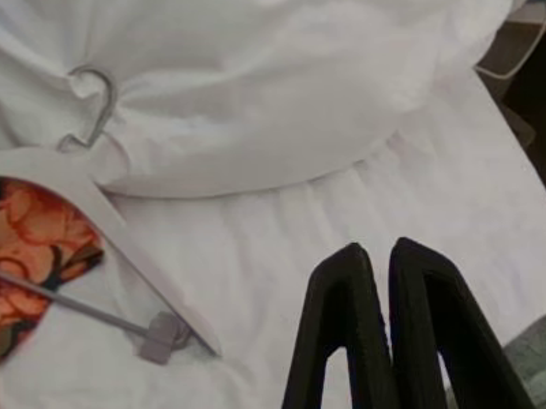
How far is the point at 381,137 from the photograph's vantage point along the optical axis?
42.53 inches

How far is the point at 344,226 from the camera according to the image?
1.05 meters

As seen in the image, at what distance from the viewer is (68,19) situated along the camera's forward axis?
90.4 centimetres

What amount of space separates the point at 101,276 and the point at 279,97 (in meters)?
0.27

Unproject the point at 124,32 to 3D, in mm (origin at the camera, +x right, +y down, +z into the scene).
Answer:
(-148, -169, 914)

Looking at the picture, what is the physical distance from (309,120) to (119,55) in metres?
0.22

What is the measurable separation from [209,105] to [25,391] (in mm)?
346

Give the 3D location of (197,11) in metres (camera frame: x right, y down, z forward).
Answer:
(-0.075, -0.189, 0.910)

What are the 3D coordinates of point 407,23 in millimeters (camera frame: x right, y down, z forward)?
(155, -206, 1051)

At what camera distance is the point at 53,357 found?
832 millimetres

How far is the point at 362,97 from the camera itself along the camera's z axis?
3.348ft

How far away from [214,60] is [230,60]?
1.5 cm

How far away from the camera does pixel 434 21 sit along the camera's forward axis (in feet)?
3.59

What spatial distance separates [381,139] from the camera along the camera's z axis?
3.573 ft

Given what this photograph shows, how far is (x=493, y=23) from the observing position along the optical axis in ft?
3.80

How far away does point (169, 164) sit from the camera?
94.3cm
